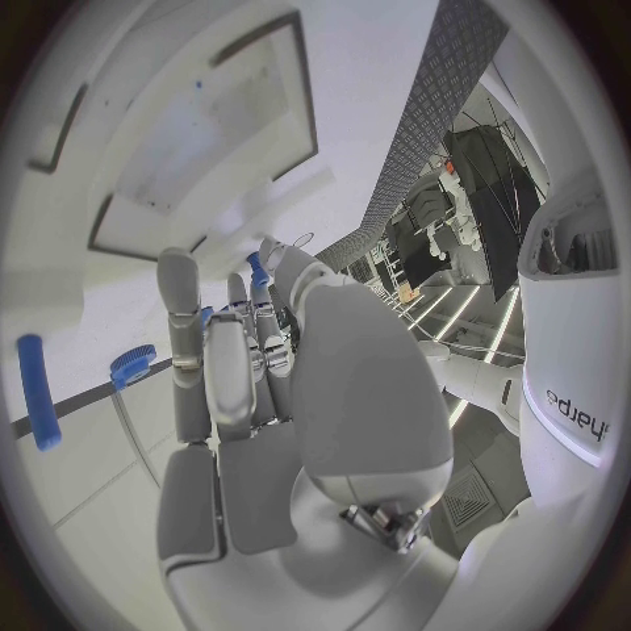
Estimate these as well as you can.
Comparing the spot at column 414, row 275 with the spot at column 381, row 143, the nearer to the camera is the spot at column 381, row 143.
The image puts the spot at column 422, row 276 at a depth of 255 cm.
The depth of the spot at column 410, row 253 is 241 cm.
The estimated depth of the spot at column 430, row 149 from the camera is 12 cm.
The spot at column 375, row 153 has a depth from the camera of 10 cm.
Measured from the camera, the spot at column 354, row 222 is 21 cm away.
